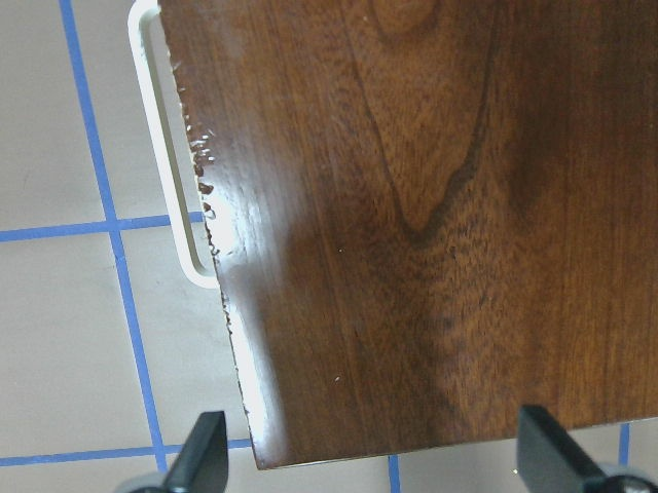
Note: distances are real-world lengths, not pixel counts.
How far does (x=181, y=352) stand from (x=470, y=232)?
349 millimetres

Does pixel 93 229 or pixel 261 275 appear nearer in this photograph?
pixel 261 275

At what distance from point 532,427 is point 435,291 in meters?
0.107

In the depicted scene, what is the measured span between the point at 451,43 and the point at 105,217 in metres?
0.362

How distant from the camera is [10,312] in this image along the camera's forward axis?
46.7cm

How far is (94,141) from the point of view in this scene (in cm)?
42.7

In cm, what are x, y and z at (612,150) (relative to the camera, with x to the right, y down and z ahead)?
(12.3, -4.3, 21.4)

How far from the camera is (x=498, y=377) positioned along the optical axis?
241 mm

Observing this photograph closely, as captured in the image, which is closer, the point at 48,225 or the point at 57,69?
the point at 57,69

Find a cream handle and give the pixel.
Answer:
(170, 154)

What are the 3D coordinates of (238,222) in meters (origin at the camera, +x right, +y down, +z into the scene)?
(-0.046, -0.011, 0.222)

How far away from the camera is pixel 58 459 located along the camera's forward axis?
1.660 ft

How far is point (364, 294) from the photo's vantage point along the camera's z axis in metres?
0.231

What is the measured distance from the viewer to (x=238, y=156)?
21.4cm

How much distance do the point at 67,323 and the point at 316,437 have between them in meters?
0.335

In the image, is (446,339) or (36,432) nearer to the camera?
(446,339)

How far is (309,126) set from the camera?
211 millimetres

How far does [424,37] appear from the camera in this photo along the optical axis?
0.663 feet
